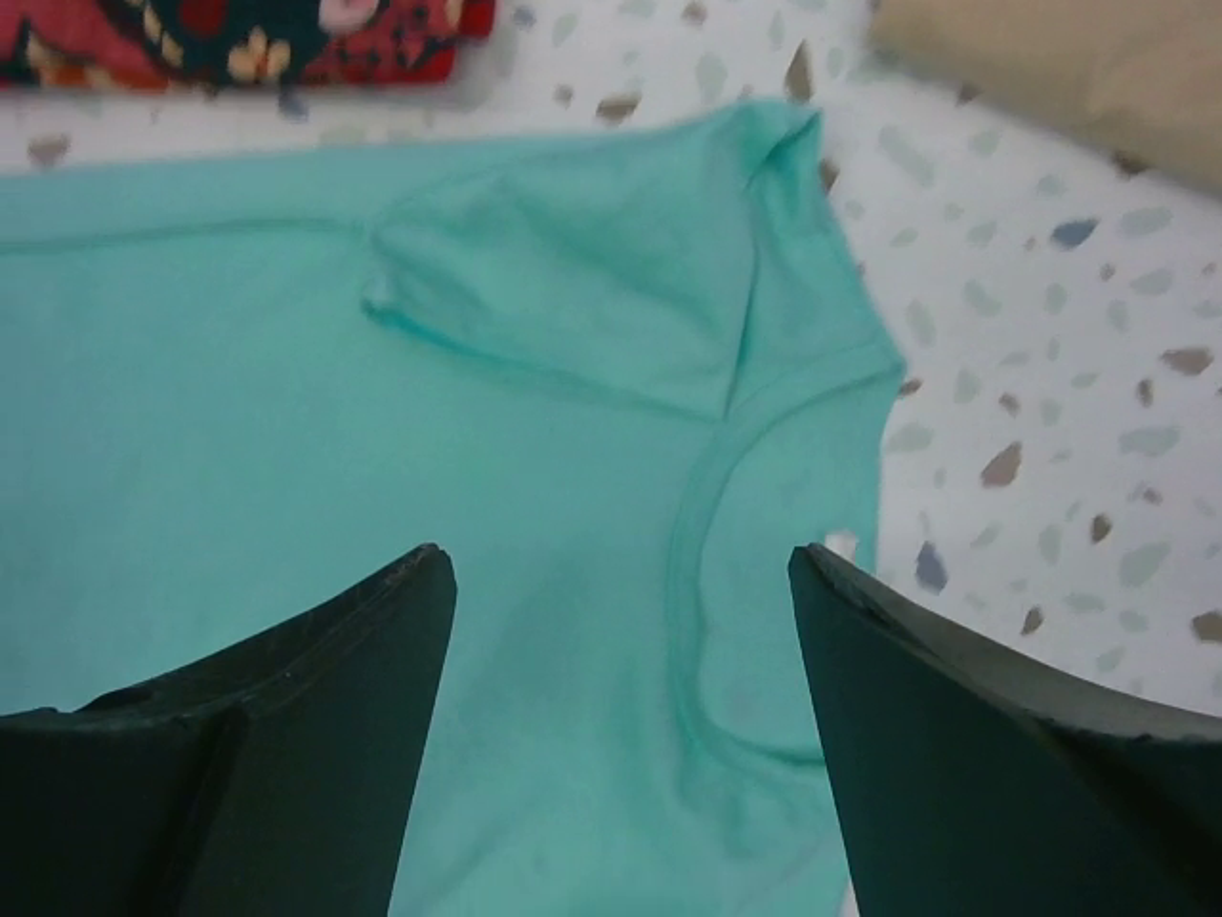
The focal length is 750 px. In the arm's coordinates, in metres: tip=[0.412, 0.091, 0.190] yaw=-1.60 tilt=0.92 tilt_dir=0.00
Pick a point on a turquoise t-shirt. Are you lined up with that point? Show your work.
Turquoise t-shirt: pixel (592, 363)
Going straight down, the gripper lands at: (641, 528)
Gap right in the image ~ -0.020 m
Gap up in the image ~ 0.070 m
Image right, in the arm's axes = (cos(yaw), sin(yaw)) = (cos(-1.60), sin(-1.60)) = (-0.029, -1.000)
Image up, in the arm's axes = (-sin(yaw), cos(yaw)) = (1.000, -0.029)
Move = gap right * image right + gap up * image up = -0.020 * (-0.029, -1.000) + 0.070 * (1.000, -0.029) = (0.071, 0.018) m
New position = tip + move = (0.412, 0.091) + (0.071, 0.018) = (0.483, 0.109) m
Distance to move = sqrt(0.071**2 + 0.018**2) = 0.073 m
Lined up (within 0.02 m)? 0.073 >= 0.02, so no
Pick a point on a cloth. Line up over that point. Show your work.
Cloth: pixel (1121, 75)
Going straight down, the gripper lands at: (641, 528)
Gap right in the image ~ 0.186 m
Gap up in the image ~ 0.174 m
Image right, in the arm's axes = (cos(yaw), sin(yaw)) = (cos(-1.60), sin(-1.60)) = (-0.029, -1.000)
Image up, in the arm's axes = (-sin(yaw), cos(yaw)) = (1.000, -0.029)
Move = gap right * image right + gap up * image up = 0.186 * (-0.029, -1.000) + 0.174 * (1.000, -0.029) = (0.169, -0.191) m
New position = tip + move = (0.412, 0.091) + (0.169, -0.191) = (0.581, -0.100) m
Distance to move = sqrt(0.169**2 + (-0.191)**2) = 0.255 m
Lined up already (within 0.02 m)? 0.255 >= 0.02, so no
